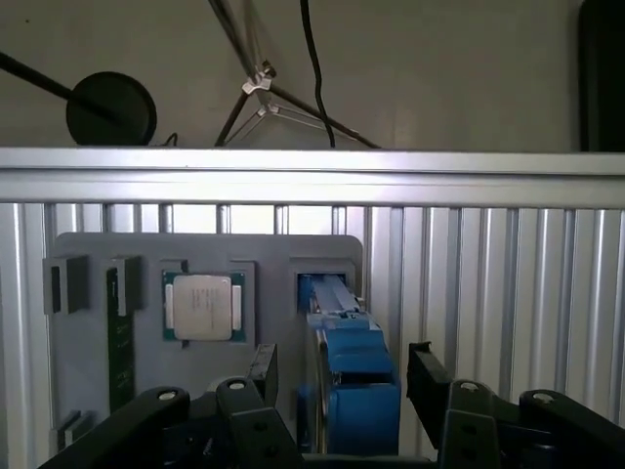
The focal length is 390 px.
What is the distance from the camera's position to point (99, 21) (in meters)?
1.097

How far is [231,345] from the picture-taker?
0.262m

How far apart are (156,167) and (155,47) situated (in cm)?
103.2

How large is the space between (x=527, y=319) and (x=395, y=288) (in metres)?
0.099

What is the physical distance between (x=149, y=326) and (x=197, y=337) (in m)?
0.037

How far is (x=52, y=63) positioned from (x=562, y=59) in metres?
1.474

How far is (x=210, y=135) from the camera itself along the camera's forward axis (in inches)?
43.49

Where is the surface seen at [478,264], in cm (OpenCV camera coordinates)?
(11.7, 1.7, 27.3)

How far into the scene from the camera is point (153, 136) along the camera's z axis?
3.623ft

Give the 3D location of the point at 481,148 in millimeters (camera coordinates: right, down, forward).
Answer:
(490, -265, 1111)

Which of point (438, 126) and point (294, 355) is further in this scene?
point (438, 126)

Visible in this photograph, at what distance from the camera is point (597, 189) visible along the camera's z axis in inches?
10.72

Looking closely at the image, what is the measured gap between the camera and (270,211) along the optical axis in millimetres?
268

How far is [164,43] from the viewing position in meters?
1.099

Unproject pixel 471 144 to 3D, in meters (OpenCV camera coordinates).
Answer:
(0.459, -0.276, 1.110)

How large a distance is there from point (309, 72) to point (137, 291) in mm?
999

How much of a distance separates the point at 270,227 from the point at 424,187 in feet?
0.362

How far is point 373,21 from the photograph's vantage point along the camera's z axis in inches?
43.60

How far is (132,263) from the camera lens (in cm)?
24.6

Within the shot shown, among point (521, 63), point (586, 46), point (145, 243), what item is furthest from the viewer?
point (521, 63)

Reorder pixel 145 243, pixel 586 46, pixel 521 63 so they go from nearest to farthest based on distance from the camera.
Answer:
pixel 145 243, pixel 586 46, pixel 521 63

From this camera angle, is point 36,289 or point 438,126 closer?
point 36,289
